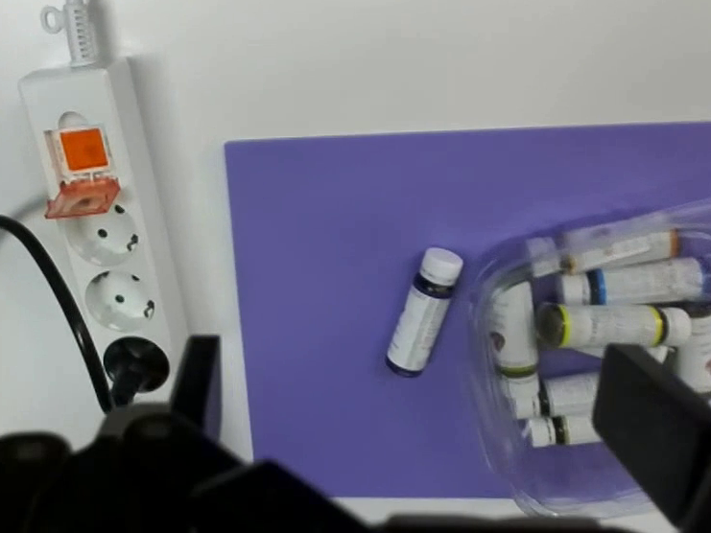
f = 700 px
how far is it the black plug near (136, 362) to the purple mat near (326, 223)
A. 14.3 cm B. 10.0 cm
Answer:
A.
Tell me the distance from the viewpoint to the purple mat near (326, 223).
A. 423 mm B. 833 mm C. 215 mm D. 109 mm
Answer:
A.
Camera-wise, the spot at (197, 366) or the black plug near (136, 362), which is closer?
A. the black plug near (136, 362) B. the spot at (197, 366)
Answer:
B.
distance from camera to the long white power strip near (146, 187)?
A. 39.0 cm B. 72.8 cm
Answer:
A.
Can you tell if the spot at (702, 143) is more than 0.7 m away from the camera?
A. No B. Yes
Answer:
A.
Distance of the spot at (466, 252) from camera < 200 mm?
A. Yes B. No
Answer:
B.
